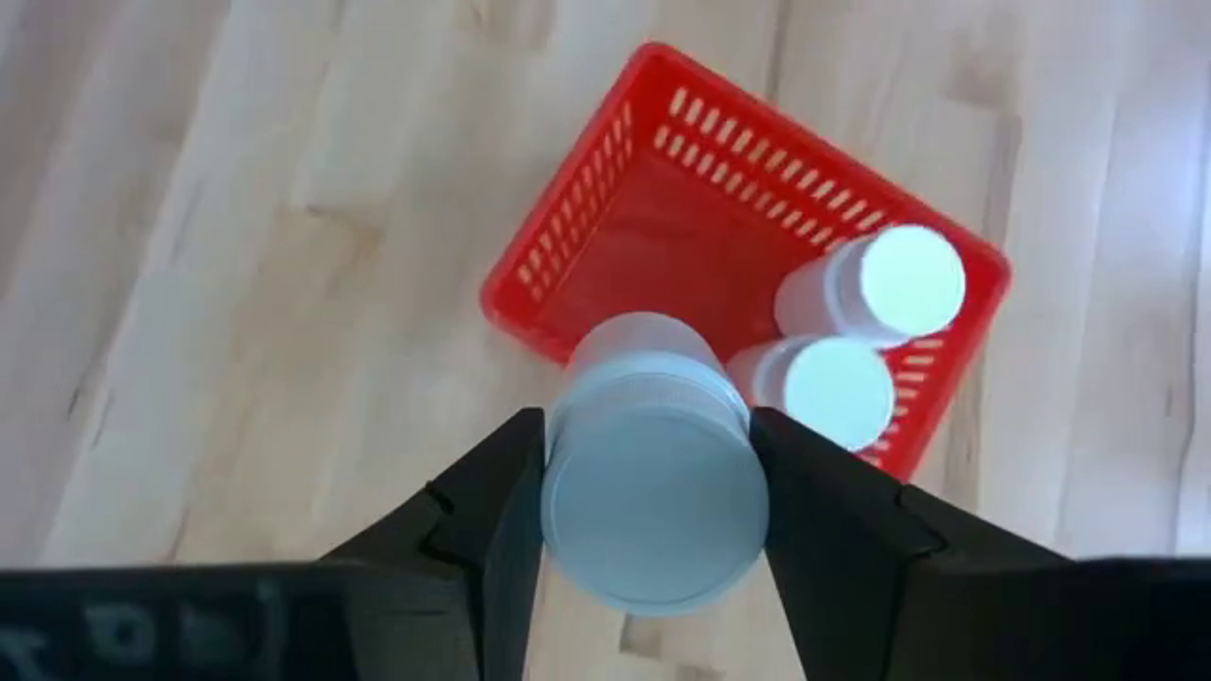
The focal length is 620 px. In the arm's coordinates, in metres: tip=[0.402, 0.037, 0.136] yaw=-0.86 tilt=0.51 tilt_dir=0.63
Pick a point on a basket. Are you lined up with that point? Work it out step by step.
Basket: pixel (644, 210)
Spot straight below the gripper: (662, 446)
Error right in the image: about 0.013 m (measured in the arm's xy plane; from this camera angle, the point appears left of the landing spot)
Error up in the image: about 0.095 m
Image right, in the arm's axes = (cos(yaw), sin(yaw)) = (cos(-0.86), sin(-0.86)) = (0.652, -0.758)
Image up, in the arm's axes = (-sin(yaw), cos(yaw)) = (0.758, 0.652)
Move = error right * image right + error up * image up = 0.013 * (0.652, -0.758) + 0.095 * (0.758, 0.652) = (0.080, 0.052) m
Goal = tip + move = (0.402, 0.037) + (0.080, 0.052) = (0.482, 0.089) m
Length of the move = sqrt(0.080^2 + 0.052^2) = 0.095 m
Lined up (within 0.02 m)? 0.095 >= 0.02, so no
